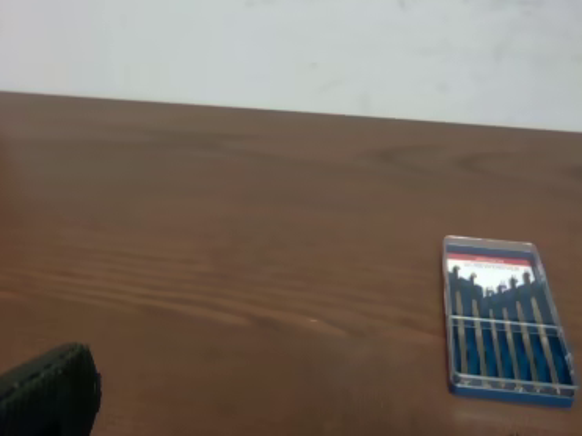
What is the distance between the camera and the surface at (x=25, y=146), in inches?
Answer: 22.7 in
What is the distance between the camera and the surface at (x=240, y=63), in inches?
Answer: 23.8 in
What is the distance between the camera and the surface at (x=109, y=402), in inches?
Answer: 11.7 in
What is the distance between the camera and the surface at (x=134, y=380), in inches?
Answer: 12.1 in
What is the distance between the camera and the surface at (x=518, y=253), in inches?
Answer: 14.5 in
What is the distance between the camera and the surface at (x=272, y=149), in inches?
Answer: 21.6 in
